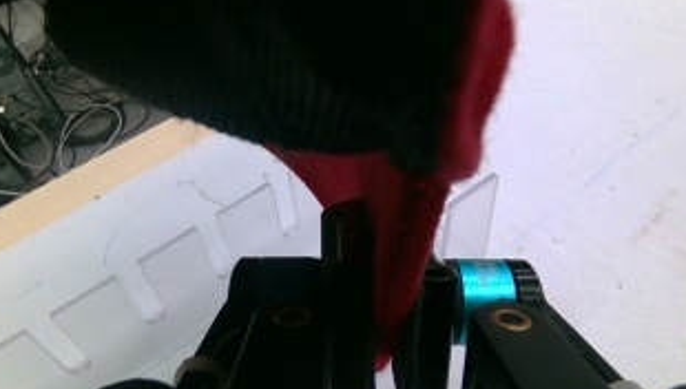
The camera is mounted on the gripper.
- depth of the point at [554, 109]: 32.9 centimeters
- the point at [78, 248] depth from viewpoint: 30.2 centimeters
- closer to viewer the point at [60, 191] vs the point at [660, 146]: The point at [660, 146]
- the point at [662, 51] depth value: 35.4 centimeters
- lens-to-point at [649, 361] distance: 21.3 centimeters
- the point at [78, 248] → the point at [649, 361] length: 32.2 centimeters
- depth at the point at [266, 244]: 24.2 centimeters
